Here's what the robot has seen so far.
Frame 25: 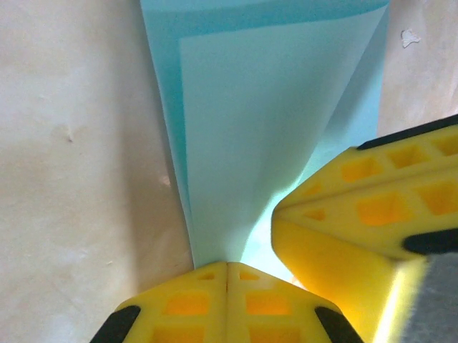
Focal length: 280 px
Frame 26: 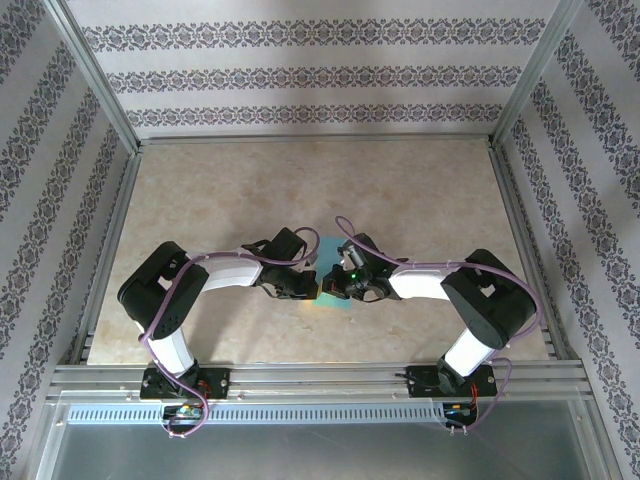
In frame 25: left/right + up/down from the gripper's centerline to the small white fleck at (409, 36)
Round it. To face the small white fleck at (409, 36) head-on, the hand should translate 0.08 m to the right and 0.07 m up.
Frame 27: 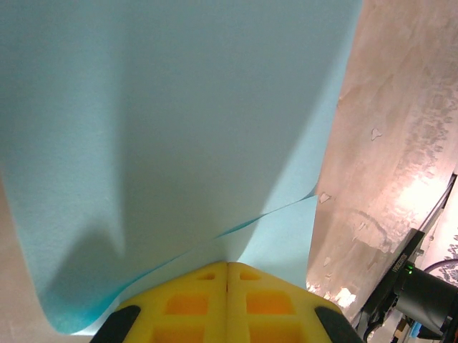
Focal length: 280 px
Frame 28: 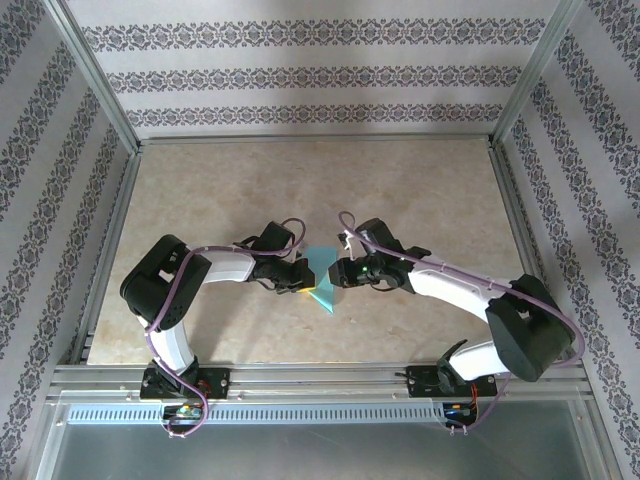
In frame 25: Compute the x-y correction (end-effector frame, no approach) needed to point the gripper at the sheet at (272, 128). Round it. To point right at the sheet at (272, 128), I need to shift 0.01 m to the right and 0.05 m up.
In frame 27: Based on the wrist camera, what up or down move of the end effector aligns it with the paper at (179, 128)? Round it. According to the wrist camera, the paper at (179, 128) sits relative to the claw's center line at 0.05 m up.
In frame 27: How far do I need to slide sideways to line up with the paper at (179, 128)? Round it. The lateral shift required before the jaws line up with the paper at (179, 128) is 0.01 m to the left.
